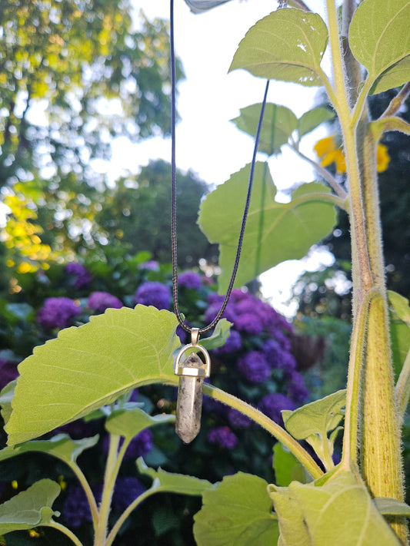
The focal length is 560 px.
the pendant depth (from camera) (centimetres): 21.2
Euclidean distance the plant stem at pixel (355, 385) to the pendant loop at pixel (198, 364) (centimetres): 6.1
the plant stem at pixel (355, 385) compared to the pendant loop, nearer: plant stem
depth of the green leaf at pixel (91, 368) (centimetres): 20.3
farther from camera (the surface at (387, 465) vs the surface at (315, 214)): surface at (315, 214)
